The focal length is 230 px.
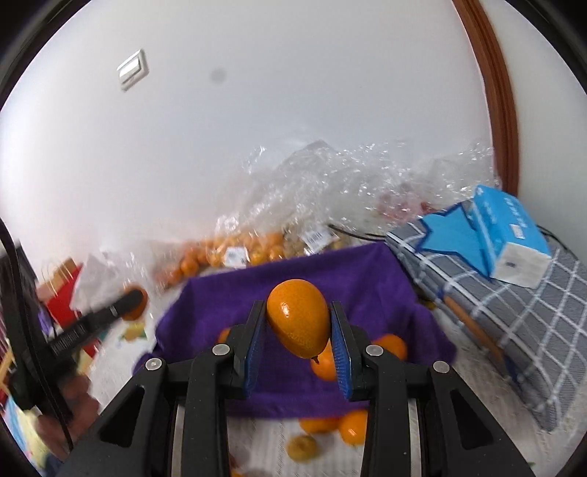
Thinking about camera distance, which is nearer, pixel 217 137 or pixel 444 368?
pixel 444 368

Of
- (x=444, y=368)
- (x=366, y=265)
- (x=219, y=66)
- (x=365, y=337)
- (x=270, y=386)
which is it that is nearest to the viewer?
(x=444, y=368)

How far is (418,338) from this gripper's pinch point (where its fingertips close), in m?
0.129

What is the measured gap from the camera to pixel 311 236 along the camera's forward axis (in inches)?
14.61

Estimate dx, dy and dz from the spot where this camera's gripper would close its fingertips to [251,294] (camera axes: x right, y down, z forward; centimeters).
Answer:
(-7.2, 3.2, 20.7)

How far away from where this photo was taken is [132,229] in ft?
1.693

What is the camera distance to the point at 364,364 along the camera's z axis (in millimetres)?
74

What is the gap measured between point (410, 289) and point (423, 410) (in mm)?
182

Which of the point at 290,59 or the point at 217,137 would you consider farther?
the point at 217,137

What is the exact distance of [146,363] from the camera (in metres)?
0.062

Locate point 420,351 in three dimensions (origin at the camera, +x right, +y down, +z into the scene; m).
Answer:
(0.109, 0.092, 0.166)

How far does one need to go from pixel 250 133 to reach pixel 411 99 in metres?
0.333

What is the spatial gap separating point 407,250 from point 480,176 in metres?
0.312

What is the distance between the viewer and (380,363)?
0.228ft

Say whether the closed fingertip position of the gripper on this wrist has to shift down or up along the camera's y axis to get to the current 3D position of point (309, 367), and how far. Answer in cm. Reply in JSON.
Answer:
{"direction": "down", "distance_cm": 8.5}

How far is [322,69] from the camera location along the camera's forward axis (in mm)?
324

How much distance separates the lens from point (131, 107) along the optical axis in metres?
0.345

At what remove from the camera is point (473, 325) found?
0.162 m

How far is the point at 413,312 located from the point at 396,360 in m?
0.149

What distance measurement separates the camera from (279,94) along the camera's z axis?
1.166ft

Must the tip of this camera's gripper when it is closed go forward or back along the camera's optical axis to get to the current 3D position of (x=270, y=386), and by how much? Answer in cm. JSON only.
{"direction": "forward", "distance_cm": 7.2}

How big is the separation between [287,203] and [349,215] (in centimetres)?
12.2

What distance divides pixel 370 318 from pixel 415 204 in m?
0.219

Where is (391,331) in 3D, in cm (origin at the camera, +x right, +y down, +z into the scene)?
(9.7, 8.5, 21.0)

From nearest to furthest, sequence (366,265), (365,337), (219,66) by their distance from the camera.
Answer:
(365,337) < (366,265) < (219,66)

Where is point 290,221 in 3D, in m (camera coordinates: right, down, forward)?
(-0.014, -0.053, 0.417)

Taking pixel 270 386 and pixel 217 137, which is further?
pixel 217 137
